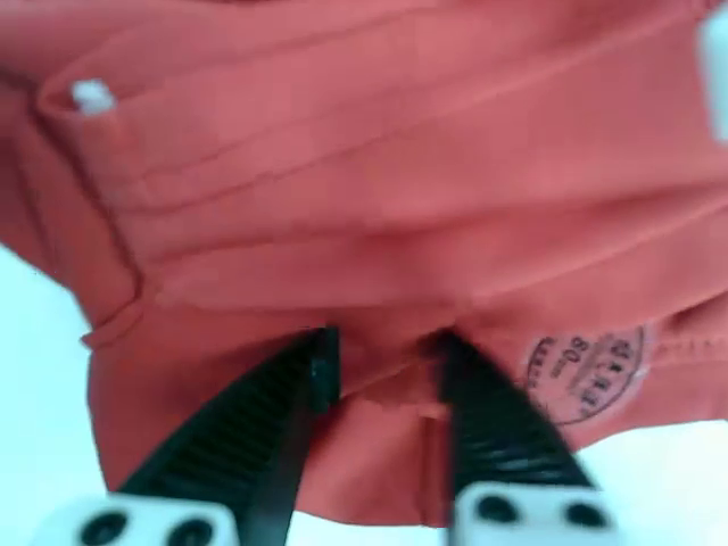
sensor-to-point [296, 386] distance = 11 cm.
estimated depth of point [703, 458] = 16 cm.
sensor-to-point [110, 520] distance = 7 cm.
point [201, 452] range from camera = 9 cm.
